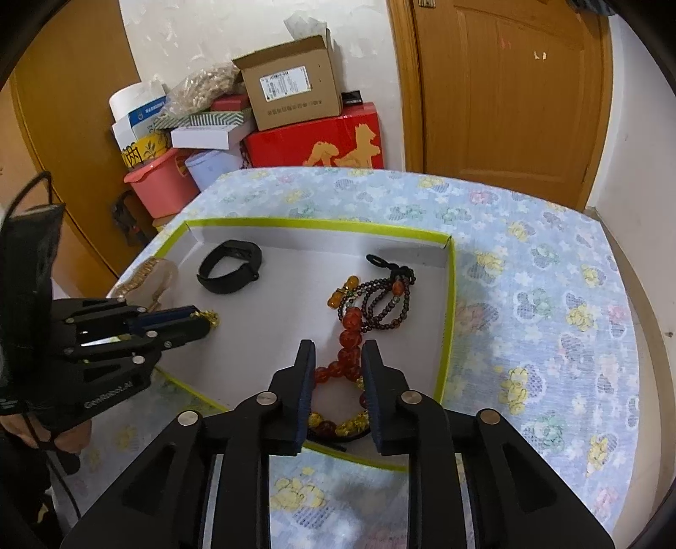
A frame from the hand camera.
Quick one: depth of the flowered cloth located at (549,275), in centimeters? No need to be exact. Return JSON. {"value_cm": 17}
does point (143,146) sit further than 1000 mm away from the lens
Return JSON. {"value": false}
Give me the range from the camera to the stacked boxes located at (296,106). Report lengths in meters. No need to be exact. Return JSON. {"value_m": 0.59}
